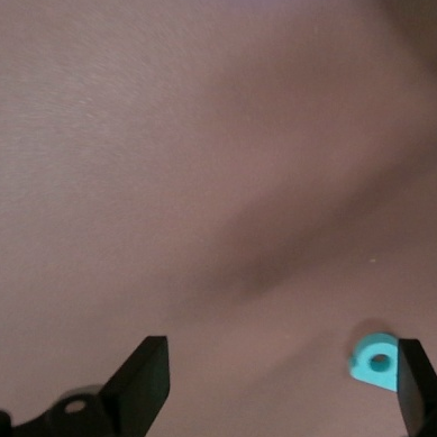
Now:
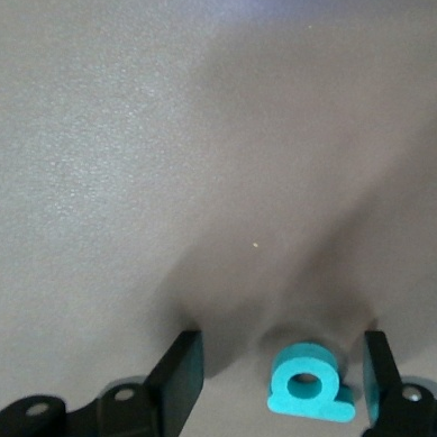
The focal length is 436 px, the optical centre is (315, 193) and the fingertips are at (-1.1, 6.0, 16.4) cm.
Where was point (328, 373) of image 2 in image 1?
[397, 356]
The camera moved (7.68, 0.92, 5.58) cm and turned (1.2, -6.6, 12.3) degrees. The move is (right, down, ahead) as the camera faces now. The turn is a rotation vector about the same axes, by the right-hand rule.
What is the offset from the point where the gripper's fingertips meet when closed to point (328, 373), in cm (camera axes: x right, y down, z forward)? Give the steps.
Same point in image 1: (397, 356)
Lens distortion: small
Corrected for the turn = (397, 356) rotated by (-1.2, 6.6, -12.3) degrees = (487, 344)
Disparity in x = 487 - 328 = 159 px
Pixels from centre = 487 - 315 = 172 px
Depth = (focal length * move right - pixels from centre * move ahead) / disparity = (436 * 7.68 - 172 * 5.58) / 159 = (3348.48 - 959.76) / 159 = 2388.72 / 159 = 15.0 cm
Right of the camera = (x - centre x) * depth / focal length = (328 - 315) * 15.0 / 436 = 0.4 cm
Down from the camera = (y - centre y) * depth / focal length = (373 - 193) * 15.0 / 436 = 6.2 cm
Offset = (right, down, depth) - fingertips = (0.4, 6.2, 15.0) - (-1.1, 6.0, 16.4) = (1.5, 0.2, -1.4) cm
Between the fingers? yes
